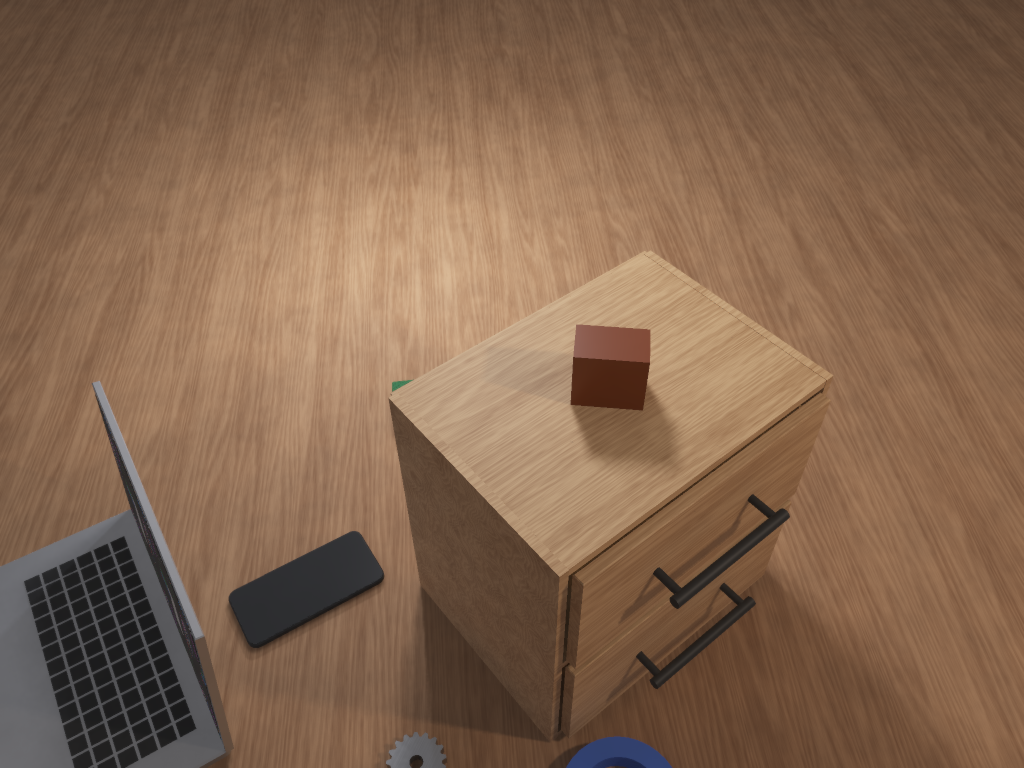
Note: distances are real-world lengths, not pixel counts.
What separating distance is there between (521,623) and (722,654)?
28.3 centimetres

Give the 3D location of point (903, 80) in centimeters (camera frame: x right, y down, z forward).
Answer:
(77.7, -60.2, 173.3)

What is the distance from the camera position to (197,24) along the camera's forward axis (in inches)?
76.26

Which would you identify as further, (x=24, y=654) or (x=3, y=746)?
(x=24, y=654)

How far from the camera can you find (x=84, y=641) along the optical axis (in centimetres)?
92.3

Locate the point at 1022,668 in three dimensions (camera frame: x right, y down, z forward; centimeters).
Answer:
(52.9, 29.5, 90.5)

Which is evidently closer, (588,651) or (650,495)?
(650,495)

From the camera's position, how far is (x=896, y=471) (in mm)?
1079

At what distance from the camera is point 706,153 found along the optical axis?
1564mm

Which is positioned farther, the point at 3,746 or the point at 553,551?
the point at 3,746

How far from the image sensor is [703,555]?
30.81 inches

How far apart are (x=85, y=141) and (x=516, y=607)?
1.34 metres

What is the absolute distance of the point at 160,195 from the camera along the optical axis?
4.905 feet

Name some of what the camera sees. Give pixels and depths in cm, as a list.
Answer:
- laptop (106, 648): 91.8 cm

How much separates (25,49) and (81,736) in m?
1.59

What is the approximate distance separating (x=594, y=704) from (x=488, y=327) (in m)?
0.59

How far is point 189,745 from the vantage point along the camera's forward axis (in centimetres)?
84.9

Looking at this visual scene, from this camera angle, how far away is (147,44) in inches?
73.81
